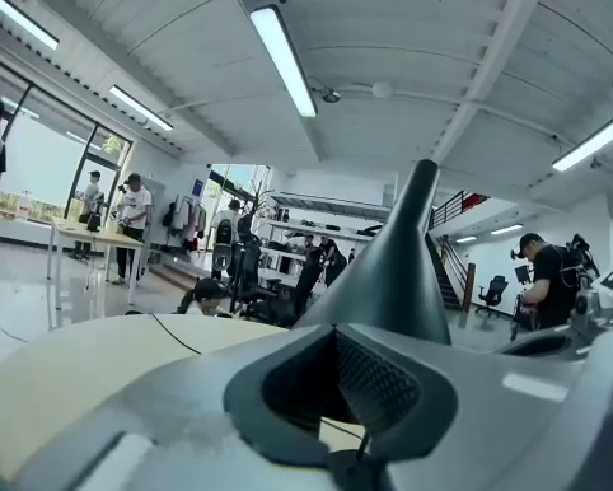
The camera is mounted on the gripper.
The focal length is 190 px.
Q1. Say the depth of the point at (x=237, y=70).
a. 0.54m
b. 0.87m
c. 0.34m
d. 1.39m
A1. d

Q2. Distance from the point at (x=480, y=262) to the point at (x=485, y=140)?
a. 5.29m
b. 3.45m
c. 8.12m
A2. b

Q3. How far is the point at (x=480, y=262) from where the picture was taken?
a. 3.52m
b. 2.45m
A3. a

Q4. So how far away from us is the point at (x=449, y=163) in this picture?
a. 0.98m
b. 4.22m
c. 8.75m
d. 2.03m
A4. d

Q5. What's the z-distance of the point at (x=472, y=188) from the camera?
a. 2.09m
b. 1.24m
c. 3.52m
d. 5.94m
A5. a

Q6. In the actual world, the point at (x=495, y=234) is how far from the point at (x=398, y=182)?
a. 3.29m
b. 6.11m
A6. a

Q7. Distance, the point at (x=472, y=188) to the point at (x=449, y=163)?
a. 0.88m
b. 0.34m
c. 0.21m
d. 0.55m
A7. d

